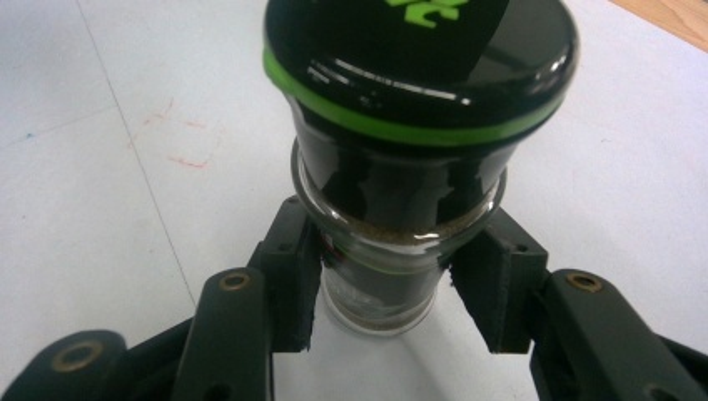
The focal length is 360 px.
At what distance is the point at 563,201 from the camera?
0.16m

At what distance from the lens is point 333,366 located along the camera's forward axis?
0.12 metres

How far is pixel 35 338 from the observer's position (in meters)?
0.13

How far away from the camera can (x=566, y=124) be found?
7.05 inches

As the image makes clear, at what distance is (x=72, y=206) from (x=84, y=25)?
0.14 m

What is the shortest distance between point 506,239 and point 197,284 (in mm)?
114

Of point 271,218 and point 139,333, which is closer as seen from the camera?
point 139,333

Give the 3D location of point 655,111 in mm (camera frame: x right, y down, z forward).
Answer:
(154, -45, 183)

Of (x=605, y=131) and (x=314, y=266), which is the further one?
(x=605, y=131)

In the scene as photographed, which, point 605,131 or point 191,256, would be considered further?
point 605,131

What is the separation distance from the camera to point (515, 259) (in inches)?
2.72

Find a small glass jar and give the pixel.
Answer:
(379,293)

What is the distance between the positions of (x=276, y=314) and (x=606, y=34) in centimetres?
25.3

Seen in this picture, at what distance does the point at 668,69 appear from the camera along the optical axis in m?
0.20

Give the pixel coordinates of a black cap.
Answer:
(418, 57)

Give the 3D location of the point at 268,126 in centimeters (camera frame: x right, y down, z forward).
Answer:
(-4.2, -3.7, 18.0)

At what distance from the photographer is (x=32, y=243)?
147 mm

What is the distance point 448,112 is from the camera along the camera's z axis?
0.04 m

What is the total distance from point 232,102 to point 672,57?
245 millimetres
